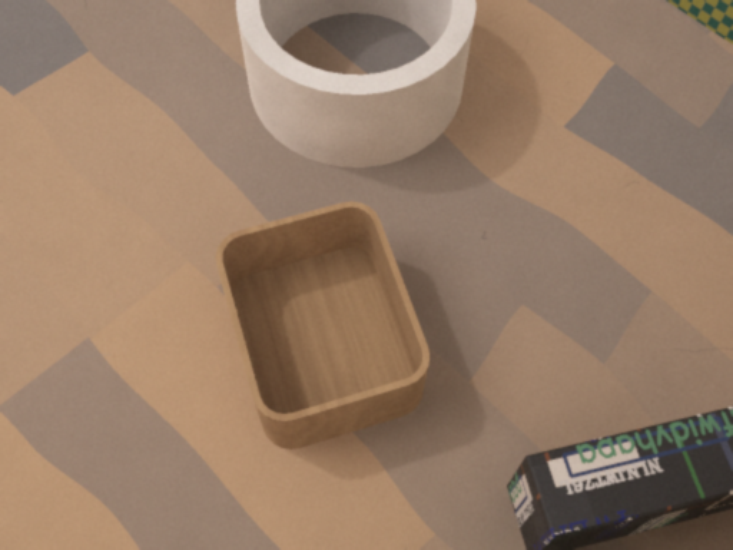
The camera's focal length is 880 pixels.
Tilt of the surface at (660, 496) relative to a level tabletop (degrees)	0
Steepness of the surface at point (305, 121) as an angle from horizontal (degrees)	90
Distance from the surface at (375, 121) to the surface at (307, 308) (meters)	0.08
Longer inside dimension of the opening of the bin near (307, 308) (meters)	0.07
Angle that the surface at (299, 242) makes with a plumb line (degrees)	0
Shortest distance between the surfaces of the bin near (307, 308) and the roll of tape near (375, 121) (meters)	0.04
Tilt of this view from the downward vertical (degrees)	27
